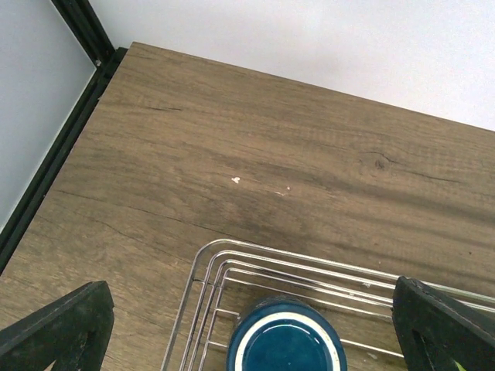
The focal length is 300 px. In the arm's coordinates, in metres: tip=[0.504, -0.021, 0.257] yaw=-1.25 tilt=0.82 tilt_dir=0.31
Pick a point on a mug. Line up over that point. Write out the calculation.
Mug: at (285, 343)
Going straight down, the gripper lands at: (251, 305)
Error right in the image ≈ 0.022 m
Error up in the image ≈ -0.024 m
Image right, in the arm's axes = (cos(yaw), sin(yaw)) = (cos(-1.25), sin(-1.25)) = (0.315, -0.949)
Image up, in the arm's axes = (-sin(yaw), cos(yaw)) = (0.949, 0.315)
Move = error right × image right + error up × image up = 0.022 × (0.315, -0.949) + (-0.024) × (0.949, 0.315) = (-0.016, -0.028) m
Target = tip + move = (0.504, -0.021) + (-0.016, -0.028) = (0.488, -0.049) m
Length of the move = √((-0.016)² + (-0.028)²) = 0.032 m
Lined up before the move (within 0.02 m)? 0.032 ≥ 0.02, so no
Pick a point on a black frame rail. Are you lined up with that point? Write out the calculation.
Black frame rail: at (54, 147)
Going straight down, the gripper lands at: (251, 305)
Error right in the image ≈ -0.278 m
Error up in the image ≈ 0.214 m
Image right, in the arm's axes = (cos(yaw), sin(yaw)) = (cos(-1.25), sin(-1.25)) = (0.315, -0.949)
Image up, in the arm's axes = (-sin(yaw), cos(yaw)) = (0.949, 0.315)
Move = error right × image right + error up × image up = -0.278 × (0.315, -0.949) + 0.214 × (0.949, 0.315) = (0.116, 0.331) m
Target = tip + move = (0.504, -0.021) + (0.116, 0.331) = (0.620, 0.310) m
Length of the move = √(0.116² + 0.331²) = 0.351 m
Lined up (within 0.02 m)? 0.351 ≥ 0.02, so no
